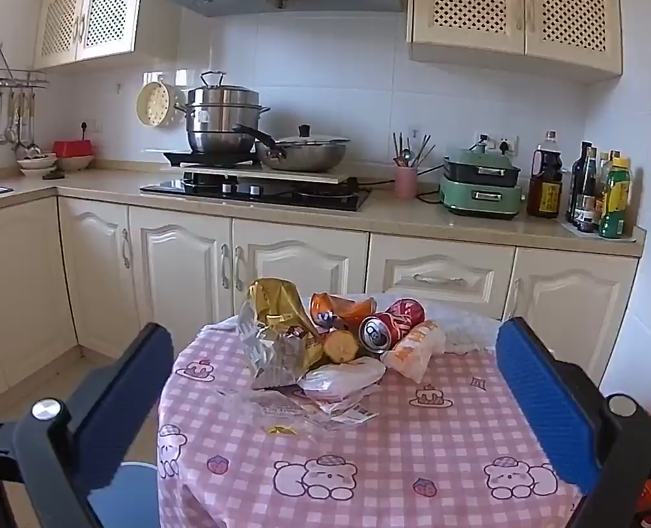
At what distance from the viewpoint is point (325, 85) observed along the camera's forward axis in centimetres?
152.2

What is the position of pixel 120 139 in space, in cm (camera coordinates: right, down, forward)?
(-107.5, -61.4, 182.1)

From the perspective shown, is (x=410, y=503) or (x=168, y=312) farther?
(x=168, y=312)

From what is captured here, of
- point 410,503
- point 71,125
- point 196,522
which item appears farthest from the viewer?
point 71,125

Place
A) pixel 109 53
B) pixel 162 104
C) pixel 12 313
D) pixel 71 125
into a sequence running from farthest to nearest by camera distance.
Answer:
pixel 71 125
pixel 162 104
pixel 109 53
pixel 12 313

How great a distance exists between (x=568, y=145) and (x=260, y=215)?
124.3 cm

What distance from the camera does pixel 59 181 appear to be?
1.44 meters

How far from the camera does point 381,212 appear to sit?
1.16 m

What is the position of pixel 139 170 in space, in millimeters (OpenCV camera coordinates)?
(-939, -448, 1830)

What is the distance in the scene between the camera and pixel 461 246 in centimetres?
103.6

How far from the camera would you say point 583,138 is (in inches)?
52.92

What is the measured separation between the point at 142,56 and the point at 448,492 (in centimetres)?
185.0

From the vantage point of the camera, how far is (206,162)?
1352 millimetres

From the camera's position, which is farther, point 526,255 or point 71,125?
point 71,125

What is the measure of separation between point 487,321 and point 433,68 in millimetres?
1140

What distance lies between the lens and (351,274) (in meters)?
1.13

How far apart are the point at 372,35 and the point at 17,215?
155.4cm

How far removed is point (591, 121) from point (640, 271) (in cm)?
69.3

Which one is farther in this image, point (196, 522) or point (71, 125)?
point (71, 125)

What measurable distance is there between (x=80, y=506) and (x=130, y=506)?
107.2 cm

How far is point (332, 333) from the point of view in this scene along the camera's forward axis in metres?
0.52

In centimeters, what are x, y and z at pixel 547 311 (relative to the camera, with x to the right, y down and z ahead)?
(63.8, 15.7, 103.8)

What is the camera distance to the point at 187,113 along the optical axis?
1347 mm
